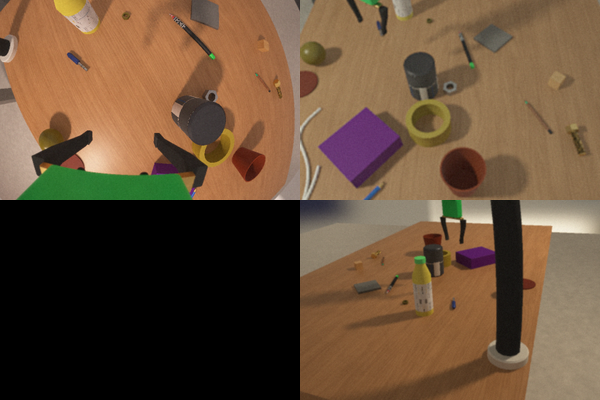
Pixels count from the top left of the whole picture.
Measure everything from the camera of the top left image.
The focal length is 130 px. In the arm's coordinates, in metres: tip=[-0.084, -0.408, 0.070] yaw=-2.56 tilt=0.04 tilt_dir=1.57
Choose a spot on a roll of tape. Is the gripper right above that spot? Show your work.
Roll of tape: at (218, 152)
Where the gripper would land: (129, 109)
Gap right in the picture: about 0.236 m
Gap up in the picture: about -0.109 m
Picture right, in the arm's axes = (cos(yaw), sin(yaw)) = (cos(-2.56), sin(-2.56)) = (-0.836, -0.549)
Picture up, in the arm's axes = (-sin(yaw), cos(yaw)) = (0.549, -0.836)
Move = gap right * picture right + gap up * picture up = 0.236 * (-0.836, -0.549) + (-0.109) * (0.549, -0.836) = (-0.257, -0.038) m
Target = tip + move = (-0.084, -0.408) + (-0.257, -0.038) = (-0.341, -0.446) m
Length of the move = sqrt((-0.257)^2 + (-0.038)^2) = 0.260 m
Lined up (within 0.02 m)? 0.260 >= 0.02, so no
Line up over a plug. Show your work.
Plug: at (76, 61)
Where the gripper would land: (129, 109)
Gap right in the picture: about -0.122 m
Gap up in the picture: about 0.108 m
Picture right, in the arm's axes = (cos(yaw), sin(yaw)) = (cos(-2.56), sin(-2.56)) = (-0.836, -0.549)
Picture up, in the arm's axes = (-sin(yaw), cos(yaw)) = (0.549, -0.836)
Move = gap right * picture right + gap up * picture up = -0.122 * (-0.836, -0.549) + 0.108 * (0.549, -0.836) = (0.161, -0.023) m
Target = tip + move = (-0.084, -0.408) + (0.161, -0.023) = (0.077, -0.431) m
Length of the move = sqrt(0.161^2 + (-0.023)^2) = 0.163 m
Lined up before moving (within 0.02 m)? 0.163 >= 0.02, so no
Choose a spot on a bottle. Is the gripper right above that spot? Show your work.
Bottle: at (73, 4)
Where the gripper would land: (129, 109)
Gap right in the picture: about -0.086 m
Gap up in the picture: about 0.181 m
Picture right, in the arm's axes = (cos(yaw), sin(yaw)) = (cos(-2.56), sin(-2.56)) = (-0.836, -0.549)
Picture up, in the arm's axes = (-sin(yaw), cos(yaw)) = (0.549, -0.836)
Move = gap right * picture right + gap up * picture up = -0.086 * (-0.836, -0.549) + 0.181 * (0.549, -0.836) = (0.171, -0.104) m
Target = tip + move = (-0.084, -0.408) + (0.171, -0.104) = (0.087, -0.512) m
Length of the move = sqrt(0.171^2 + (-0.104)^2) = 0.200 m
Lined up (within 0.02 m)? 0.200 >= 0.02, so no
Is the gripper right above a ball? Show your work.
Ball: at (50, 138)
Where the gripper would land: (129, 109)
Gap right in the picture: about -0.174 m
Gap up in the picture: about -0.065 m
Picture right, in the arm's axes = (cos(yaw), sin(yaw)) = (cos(-2.56), sin(-2.56)) = (-0.836, -0.549)
Picture up, in the arm's axes = (-sin(yaw), cos(yaw)) = (0.549, -0.836)
Move = gap right * picture right + gap up * picture up = -0.174 * (-0.836, -0.549) + (-0.065) * (0.549, -0.836) = (0.110, 0.150) m
Target = tip + move = (-0.084, -0.408) + (0.110, 0.150) = (0.026, -0.258) m
Length of the move = sqrt(0.110^2 + 0.150^2) = 0.186 m
Lined up (within 0.02 m)? 0.186 >= 0.02, so no
